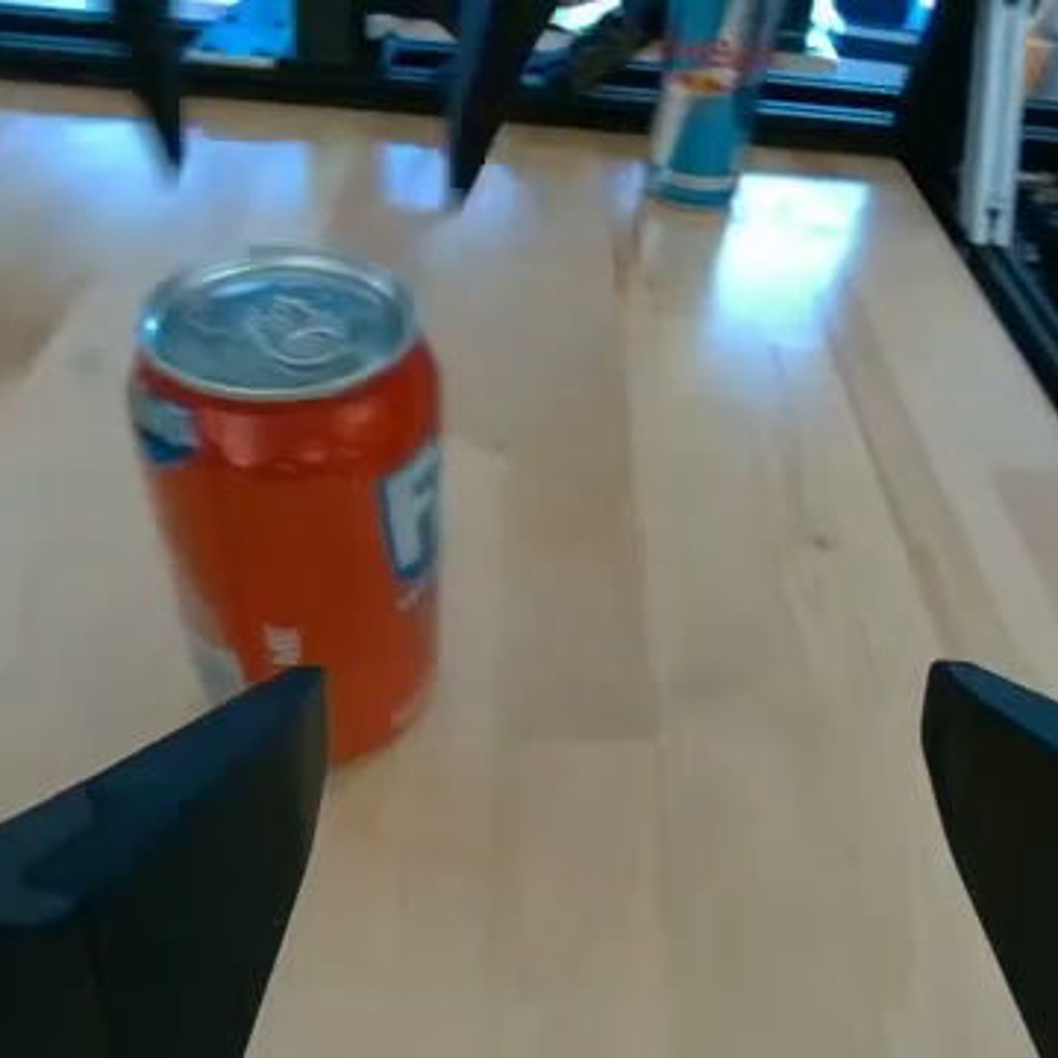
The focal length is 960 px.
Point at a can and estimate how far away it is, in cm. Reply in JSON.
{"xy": [289, 501], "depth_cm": 18.6}
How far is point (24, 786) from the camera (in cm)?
24.5
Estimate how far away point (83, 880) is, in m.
0.060
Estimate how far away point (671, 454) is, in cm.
36.5
